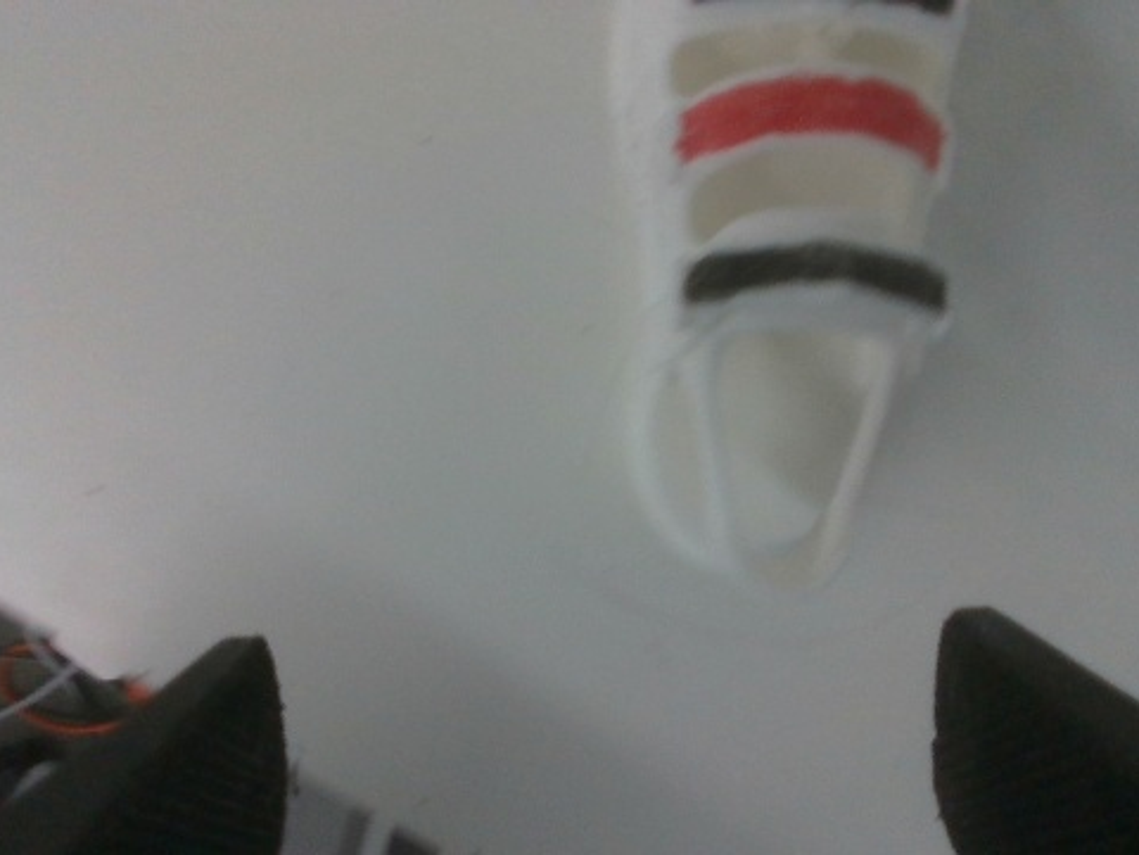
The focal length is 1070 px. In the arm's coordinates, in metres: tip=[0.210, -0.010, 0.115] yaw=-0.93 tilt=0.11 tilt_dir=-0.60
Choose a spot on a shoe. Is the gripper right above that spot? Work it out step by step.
Shoe: at (793, 283)
Going straight down, the gripper lands at: (550, 420)
Gap right in the picture ≈ 0.033 m
Gap up in the picture ≈ 0.037 m
Picture right, in the arm's axes = (cos(yaw), sin(yaw)) = (cos(-0.93), sin(-0.93)) = (0.598, -0.802)
Picture up, in the arm's axes = (-sin(yaw), cos(yaw)) = (0.802, 0.598)
Move = gap right × picture right + gap up × picture up = 0.033 × (0.598, -0.802) + 0.037 × (0.802, 0.598) = (0.049, -0.004) m
Goal = tip + move = (0.210, -0.010) + (0.049, -0.004) = (0.259, -0.014) m
Length of the move = √(0.049² + (-0.004)²) = 0.049 m
Lined up (within 0.02 m)? 0.049 ≥ 0.02, so no
